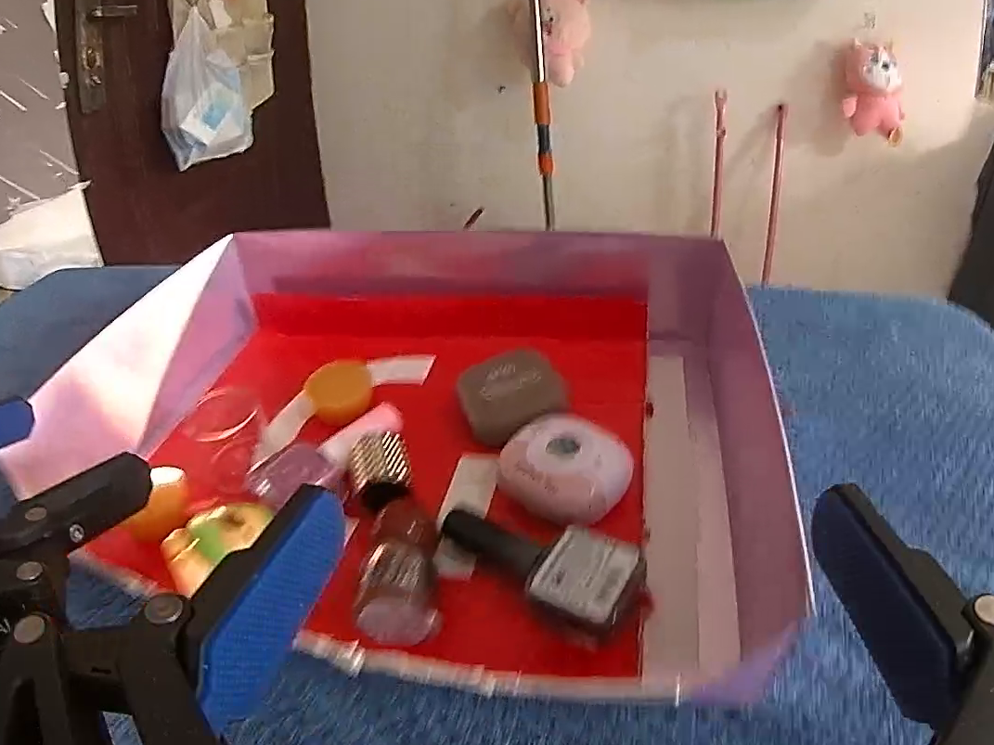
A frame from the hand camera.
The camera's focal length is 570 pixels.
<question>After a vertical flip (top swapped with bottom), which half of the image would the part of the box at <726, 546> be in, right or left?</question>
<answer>Right</answer>
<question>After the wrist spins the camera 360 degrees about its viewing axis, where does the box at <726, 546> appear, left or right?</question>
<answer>Right</answer>
